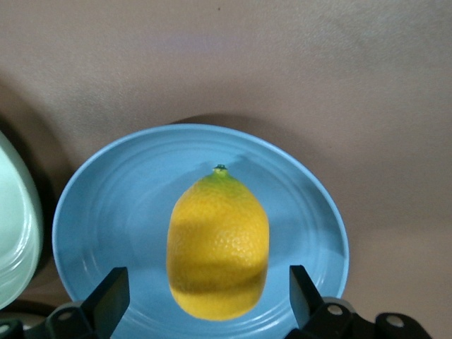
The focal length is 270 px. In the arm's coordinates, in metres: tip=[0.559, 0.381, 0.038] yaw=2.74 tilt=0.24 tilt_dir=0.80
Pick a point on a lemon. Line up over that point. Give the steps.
Lemon: pixel (216, 243)
Where the gripper would land: (209, 270)
Gap right in the picture: about 0.007 m
Gap up in the picture: about 0.028 m
Picture right, in the arm's axes = (cos(yaw), sin(yaw)) = (cos(2.74), sin(2.74)) = (-0.920, 0.391)
Picture up, in the arm's axes = (-sin(yaw), cos(yaw)) = (-0.391, -0.920)
Move = gap right * picture right + gap up * picture up = 0.007 * (-0.920, 0.391) + 0.028 * (-0.391, -0.920) = (-0.017, -0.023) m
New position = tip + move = (0.559, 0.381) + (-0.017, -0.023) = (0.542, 0.358) m
Length of the move = sqrt((-0.017)^2 + (-0.023)^2) = 0.029 m
Lined up already (within 0.02 m)? 0.029 >= 0.02, so no
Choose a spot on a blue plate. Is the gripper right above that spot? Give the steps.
Blue plate: pixel (99, 211)
Where the gripper would land: (209, 270)
Gap right in the picture: about -0.078 m
Gap up in the picture: about 0.023 m
Picture right, in the arm's axes = (cos(yaw), sin(yaw)) = (cos(2.74), sin(2.74)) = (-0.920, 0.391)
Picture up, in the arm's axes = (-sin(yaw), cos(yaw)) = (-0.391, -0.920)
Move = gap right * picture right + gap up * picture up = -0.078 * (-0.920, 0.391) + 0.023 * (-0.391, -0.920) = (0.063, -0.052) m
New position = tip + move = (0.559, 0.381) + (0.063, -0.052) = (0.622, 0.329) m
Length of the move = sqrt(0.063^2 + (-0.052)^2) = 0.082 m
Lined up (within 0.02 m)? 0.082 >= 0.02, so no
